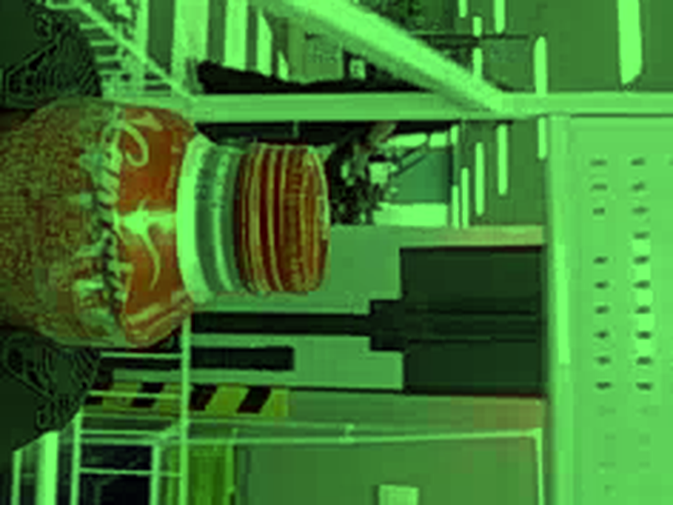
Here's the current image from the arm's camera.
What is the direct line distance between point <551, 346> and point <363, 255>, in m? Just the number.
1.59
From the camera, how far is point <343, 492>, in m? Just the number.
2.03
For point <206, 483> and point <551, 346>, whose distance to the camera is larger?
point <206, 483>
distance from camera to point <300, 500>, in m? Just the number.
2.05
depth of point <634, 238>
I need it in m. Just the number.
0.40
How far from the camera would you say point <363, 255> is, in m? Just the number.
1.99
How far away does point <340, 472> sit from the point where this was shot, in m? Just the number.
2.04
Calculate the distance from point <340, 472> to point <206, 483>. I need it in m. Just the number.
0.47
